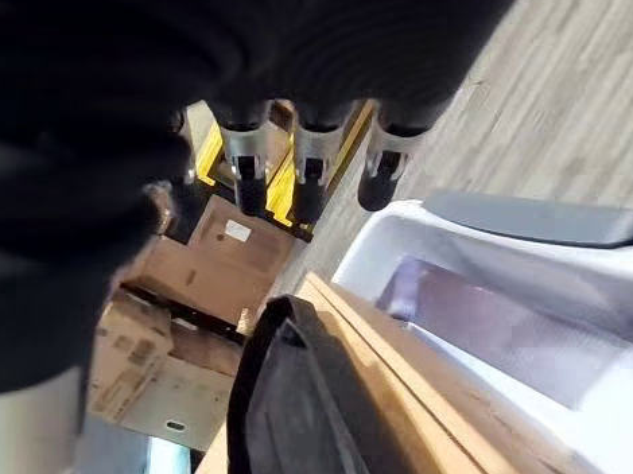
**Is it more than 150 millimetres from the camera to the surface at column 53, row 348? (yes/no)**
No

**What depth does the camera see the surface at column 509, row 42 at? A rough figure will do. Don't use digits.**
One thousand one hundred eighty-one millimetres

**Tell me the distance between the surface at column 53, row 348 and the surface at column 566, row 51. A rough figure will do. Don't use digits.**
One thousand one hundred fifty-seven millimetres

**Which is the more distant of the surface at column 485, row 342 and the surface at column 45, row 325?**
The surface at column 485, row 342

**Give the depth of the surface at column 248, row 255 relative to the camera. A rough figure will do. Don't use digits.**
One thousand seven hundred fifteen millimetres

